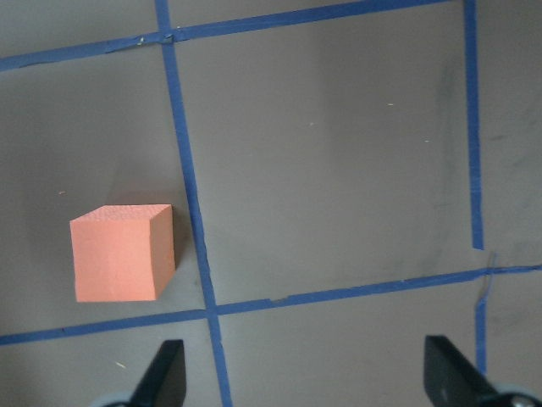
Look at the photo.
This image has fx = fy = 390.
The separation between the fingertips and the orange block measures 17.4 centimetres.
